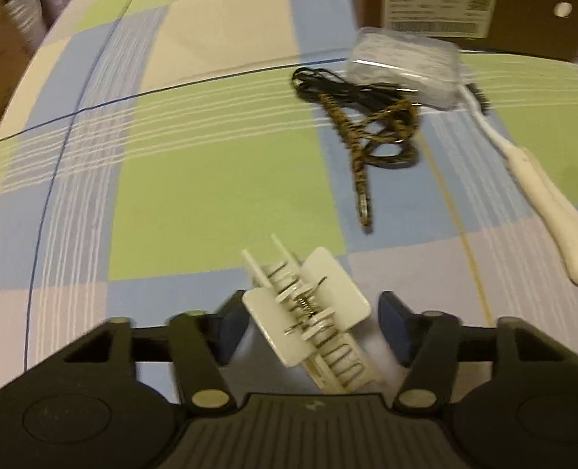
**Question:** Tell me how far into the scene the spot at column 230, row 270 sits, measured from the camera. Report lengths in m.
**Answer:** About 0.200 meters.

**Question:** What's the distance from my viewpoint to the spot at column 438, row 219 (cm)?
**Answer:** It's about 20.0 centimeters away.

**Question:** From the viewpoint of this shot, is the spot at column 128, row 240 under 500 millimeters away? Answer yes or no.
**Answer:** yes

